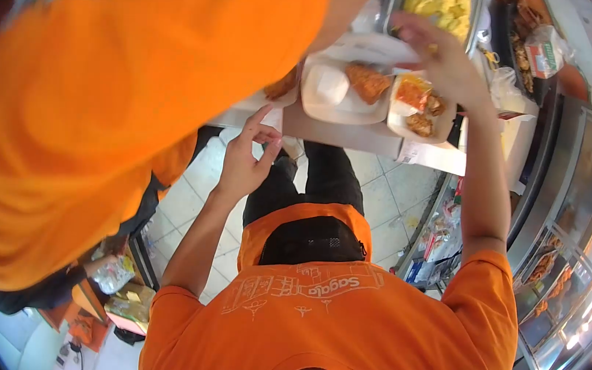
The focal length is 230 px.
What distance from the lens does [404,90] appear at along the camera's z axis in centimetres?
40.1

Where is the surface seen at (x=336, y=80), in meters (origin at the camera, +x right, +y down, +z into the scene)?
(0.080, -0.203, 0.402)

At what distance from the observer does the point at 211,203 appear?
36.3cm

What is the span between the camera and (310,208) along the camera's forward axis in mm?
581

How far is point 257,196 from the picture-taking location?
2.339 feet

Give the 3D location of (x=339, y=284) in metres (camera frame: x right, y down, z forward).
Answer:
(0.058, 0.136, 0.281)

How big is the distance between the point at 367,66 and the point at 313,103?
6.20 inches

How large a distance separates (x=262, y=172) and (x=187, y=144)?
0.263m

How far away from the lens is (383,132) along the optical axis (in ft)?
1.580

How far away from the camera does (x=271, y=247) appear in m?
0.457

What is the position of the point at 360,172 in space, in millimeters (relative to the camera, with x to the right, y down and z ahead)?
(429, -80, 1454)

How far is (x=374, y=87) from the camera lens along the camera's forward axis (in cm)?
40.6

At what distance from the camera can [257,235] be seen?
54.4 centimetres

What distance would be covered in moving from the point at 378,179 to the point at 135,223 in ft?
4.636

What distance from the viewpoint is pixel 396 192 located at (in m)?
1.498

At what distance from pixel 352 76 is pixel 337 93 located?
48mm

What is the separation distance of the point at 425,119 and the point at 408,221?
4.488ft
